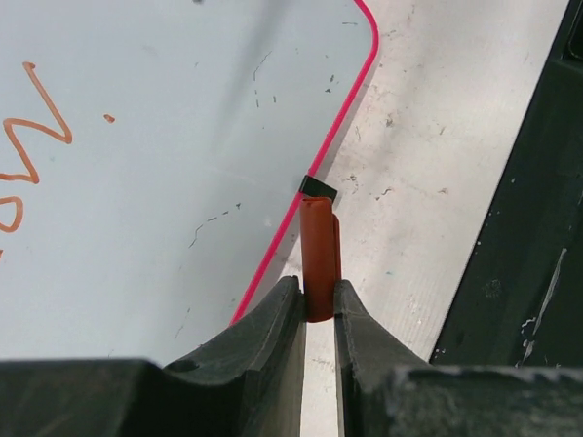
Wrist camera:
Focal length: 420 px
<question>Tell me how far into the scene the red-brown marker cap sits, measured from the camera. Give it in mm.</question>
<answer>139</answer>
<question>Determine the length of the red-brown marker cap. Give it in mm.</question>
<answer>41</answer>
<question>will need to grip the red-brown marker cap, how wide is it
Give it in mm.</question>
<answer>12</answer>
